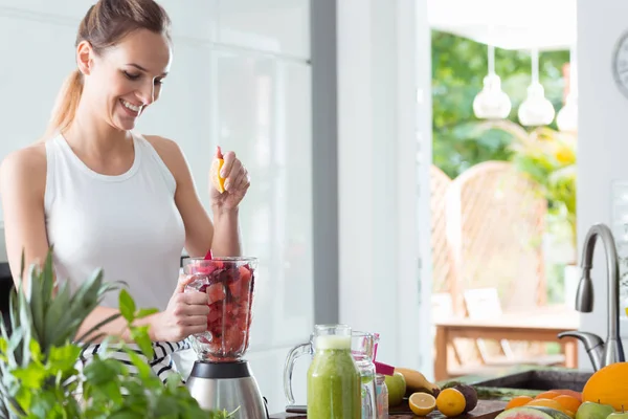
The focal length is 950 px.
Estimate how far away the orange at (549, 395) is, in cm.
163.7
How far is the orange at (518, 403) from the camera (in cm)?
156.3
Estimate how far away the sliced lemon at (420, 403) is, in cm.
160.0
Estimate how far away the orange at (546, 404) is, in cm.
148.9
